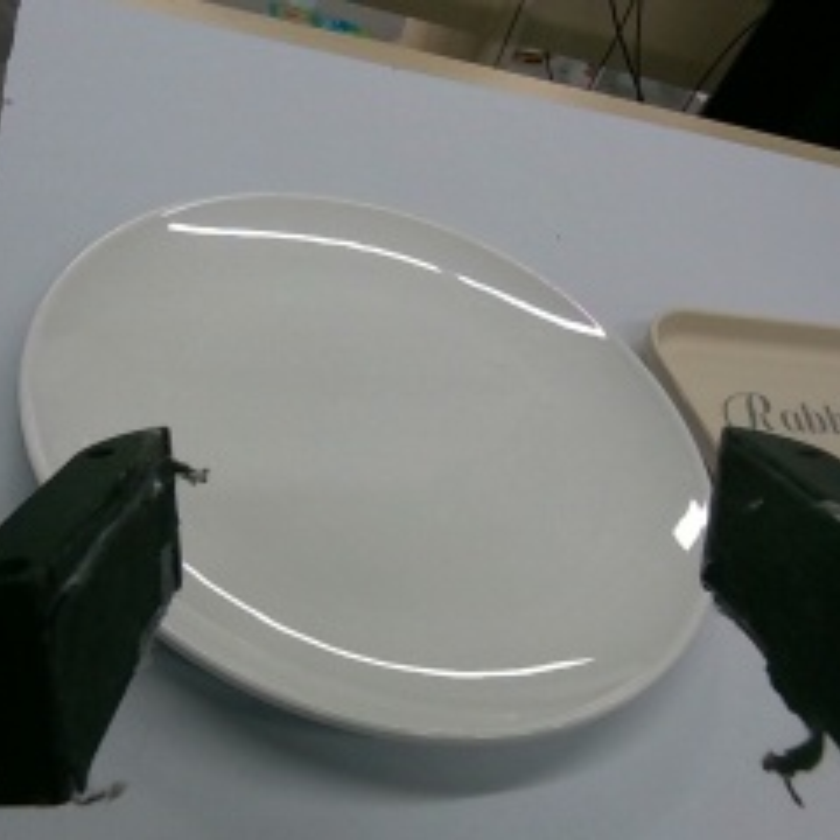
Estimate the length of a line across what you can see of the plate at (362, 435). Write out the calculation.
Real size ≈ 19.7 cm
Opposite edges: (42, 305), (690, 629)
Size in the image = √((690 - 42)² + (629 - 305)²) = 724 px
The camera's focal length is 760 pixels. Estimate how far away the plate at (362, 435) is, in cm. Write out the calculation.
Depth = focal length · real size / size in the image = 760 · 19.7 / 724 = 20.7 cm
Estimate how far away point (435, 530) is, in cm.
21.1
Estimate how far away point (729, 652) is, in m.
0.216
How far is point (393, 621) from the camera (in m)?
0.186
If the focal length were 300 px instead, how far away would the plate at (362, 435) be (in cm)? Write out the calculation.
Depth = focal length · real size / size in the image = 300 · 19.7 / 724 = 8.2 cm
